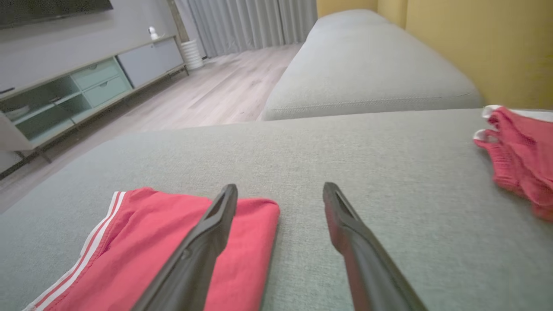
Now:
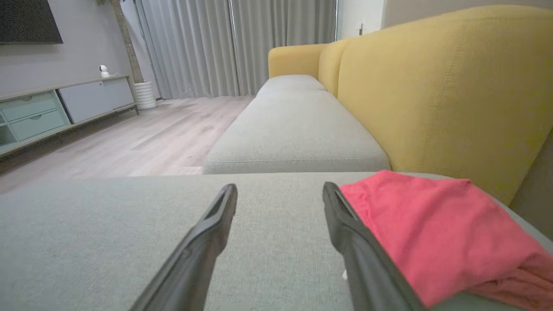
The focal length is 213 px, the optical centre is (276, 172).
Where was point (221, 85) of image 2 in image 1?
[264, 35]
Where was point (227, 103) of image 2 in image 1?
[272, 54]
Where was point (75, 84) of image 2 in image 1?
[130, 49]
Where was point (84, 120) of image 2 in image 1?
[143, 84]
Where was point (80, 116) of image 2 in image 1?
[139, 81]
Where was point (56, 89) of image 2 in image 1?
[115, 55]
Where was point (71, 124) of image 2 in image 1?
[133, 89]
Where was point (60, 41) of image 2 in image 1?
[111, 7]
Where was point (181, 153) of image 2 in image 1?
[233, 109]
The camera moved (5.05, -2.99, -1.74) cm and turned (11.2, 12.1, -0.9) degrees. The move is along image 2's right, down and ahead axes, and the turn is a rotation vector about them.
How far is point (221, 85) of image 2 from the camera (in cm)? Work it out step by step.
In image 1: (264, 35)
Lens distortion: small
Without the rotation = (264, 35) rotated by (-11.2, -12.1, 0.9) degrees = (223, 84)
Disparity in x = 223 - 221 = 2 px, too small to triangulate
Depth by eye: about 361.8 cm
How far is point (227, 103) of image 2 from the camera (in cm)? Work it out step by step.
In image 1: (272, 54)
Lens distortion: small
Without the rotation = (272, 54) rotated by (-11.2, -12.1, 0.9) degrees = (230, 101)
Disparity in x = 230 - 227 = 3 px, too small to triangulate
Depth by eye: about 309.6 cm
